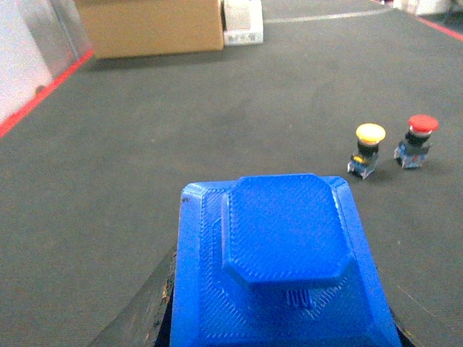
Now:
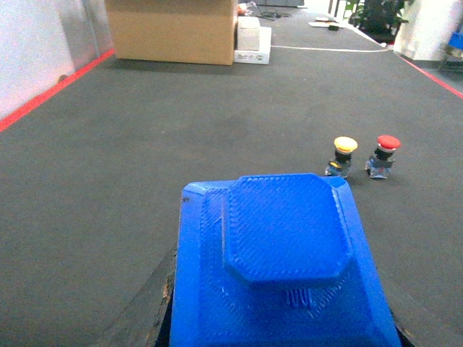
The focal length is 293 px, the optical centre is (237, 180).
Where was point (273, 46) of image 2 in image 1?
[265, 22]
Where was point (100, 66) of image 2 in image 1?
[80, 71]
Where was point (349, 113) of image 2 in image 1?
[362, 89]
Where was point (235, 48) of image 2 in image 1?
[224, 29]
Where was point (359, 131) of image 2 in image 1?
[379, 110]
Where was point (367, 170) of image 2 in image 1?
[397, 160]
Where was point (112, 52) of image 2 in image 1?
[92, 52]
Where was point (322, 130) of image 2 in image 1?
[334, 114]
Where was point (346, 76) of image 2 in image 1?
[352, 45]
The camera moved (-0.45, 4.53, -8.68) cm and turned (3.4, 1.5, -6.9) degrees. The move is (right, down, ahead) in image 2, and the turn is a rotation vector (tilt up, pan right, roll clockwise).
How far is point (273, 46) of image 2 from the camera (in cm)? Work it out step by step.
In image 1: (265, 22)
Lens distortion: small
Corrected for the turn = (265, 22) rotated by (-3.4, -1.5, 6.9) degrees = (274, 48)
Disparity in y = 48 − 46 = 2 px, too small to triangulate
Depth ≈ 142.1 cm
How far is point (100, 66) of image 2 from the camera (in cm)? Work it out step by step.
In image 1: (80, 71)
Lens distortion: small
Corrected for the turn = (80, 71) rotated by (-3.4, -1.5, 6.9) degrees = (87, 71)
Disparity in x = 87 − 100 = -13 px
Pixels from centre = 87 − 237 = -150 px
Depth = (focal length × move right − pixels from centre × move ahead) / disparity = (293 × (-0.45) − (-150) × (-8.68)) / (-13) = (-131.85 − 1302) / (-13) = -1433.85 / (-13) = 110.3 cm
